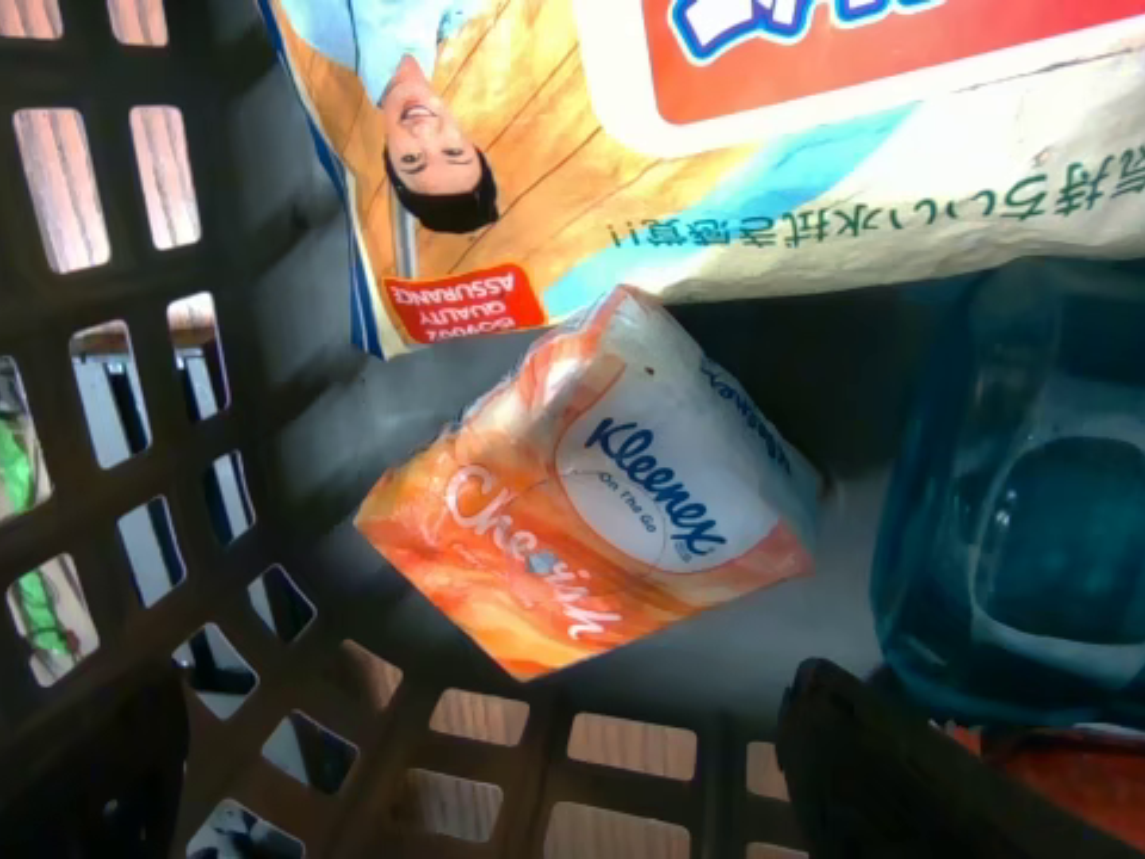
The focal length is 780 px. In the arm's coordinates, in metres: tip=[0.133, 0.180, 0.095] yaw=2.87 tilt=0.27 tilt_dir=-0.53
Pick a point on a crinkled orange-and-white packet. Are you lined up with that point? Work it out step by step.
Crinkled orange-and-white packet: pixel (602, 509)
Going straight down, the gripper lands at: (540, 529)
Offset right in the image ~ 0.010 m
Offset up in the image ~ 0.007 m
Image right, in the arm's axes = (cos(yaw), sin(yaw)) = (cos(2.87), sin(2.87)) = (-0.963, 0.268)
Image up, in the arm's axes = (-sin(yaw), cos(yaw)) = (-0.268, -0.963)
Move = offset right * image right + offset up * image up = 0.010 * (-0.963, 0.268) + 0.007 * (-0.268, -0.963) = (-0.012, -0.004) m
New position = tip + move = (0.133, 0.180) + (-0.012, -0.004) = (0.121, 0.176) m
Length of the move = sqrt((-0.012)**2 + (-0.004)**2) = 0.013 m
Lined up (within 0.02 m)? 0.013 < 0.02, so yes
